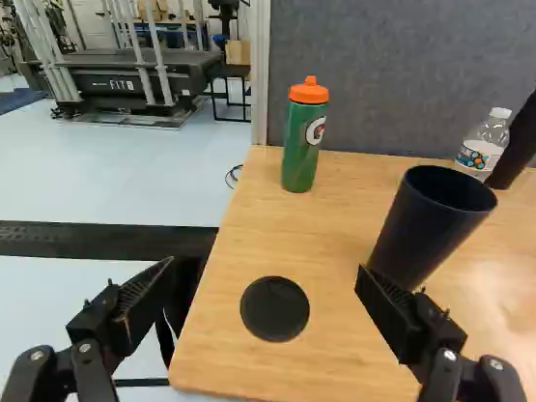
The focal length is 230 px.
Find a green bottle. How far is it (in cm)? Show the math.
Position in the image: (305, 127)
Edges: (298, 191), (310, 76)
Span in the image = √((310 - 298)² + (191 - 76)²) = 116 px
Actual span ≈ 22.1 cm
Distance from the camera = focal length × actual span / span in the image = 230 × 22.1 / 116 = 43.8 cm
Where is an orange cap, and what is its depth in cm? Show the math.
Position in the image: (307, 93)
Edges: (290, 89), (327, 89)
Span in the image = 327 - 290 = 37 px
Actual span ≈ 6.5 cm
Distance from the camera = focal length × actual span / span in the image = 230 × 6.5 / 37 = 40.4 cm
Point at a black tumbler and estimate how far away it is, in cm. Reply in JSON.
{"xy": [408, 239], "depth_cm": 26.6}
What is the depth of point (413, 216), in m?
0.249
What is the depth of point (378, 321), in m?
0.149
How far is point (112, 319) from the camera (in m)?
0.114
